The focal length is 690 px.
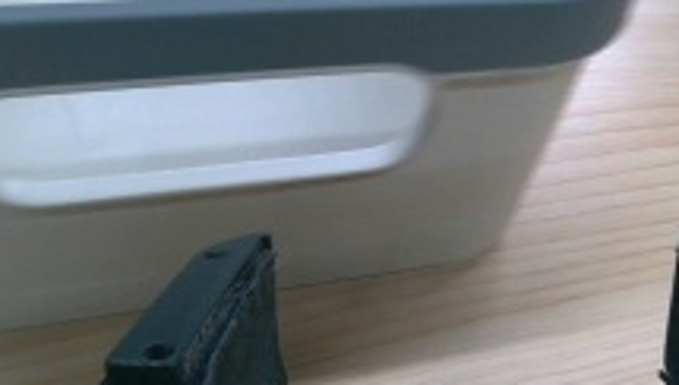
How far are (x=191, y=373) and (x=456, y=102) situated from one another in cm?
8.8

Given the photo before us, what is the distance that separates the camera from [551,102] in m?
0.151

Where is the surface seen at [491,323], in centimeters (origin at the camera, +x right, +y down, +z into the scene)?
(4.1, 3.6, 18.2)

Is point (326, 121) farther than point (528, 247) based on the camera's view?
Yes

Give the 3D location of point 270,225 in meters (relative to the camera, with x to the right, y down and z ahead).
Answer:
(-0.016, 0.008, 0.161)

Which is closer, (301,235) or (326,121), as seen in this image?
(301,235)

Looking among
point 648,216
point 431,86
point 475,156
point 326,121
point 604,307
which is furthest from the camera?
point 326,121

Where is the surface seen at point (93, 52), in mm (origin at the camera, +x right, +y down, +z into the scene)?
(-39, -22, 115)

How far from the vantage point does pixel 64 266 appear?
0.157 m

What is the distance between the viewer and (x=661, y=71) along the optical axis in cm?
27.4

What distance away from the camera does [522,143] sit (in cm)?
15.9

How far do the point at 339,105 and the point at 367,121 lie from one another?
0.012m

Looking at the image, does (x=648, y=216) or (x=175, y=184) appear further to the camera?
(x=648, y=216)

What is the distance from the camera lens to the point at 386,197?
16.2cm

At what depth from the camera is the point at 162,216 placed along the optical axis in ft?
0.493

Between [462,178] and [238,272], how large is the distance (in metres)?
0.086

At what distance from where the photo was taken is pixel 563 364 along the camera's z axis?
0.174 metres

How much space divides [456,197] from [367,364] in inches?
1.88

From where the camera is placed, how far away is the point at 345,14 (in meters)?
0.121

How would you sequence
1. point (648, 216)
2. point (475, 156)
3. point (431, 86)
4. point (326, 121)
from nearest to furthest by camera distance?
point (431, 86)
point (475, 156)
point (648, 216)
point (326, 121)

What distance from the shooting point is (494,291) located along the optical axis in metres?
0.189

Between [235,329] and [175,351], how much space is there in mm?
13
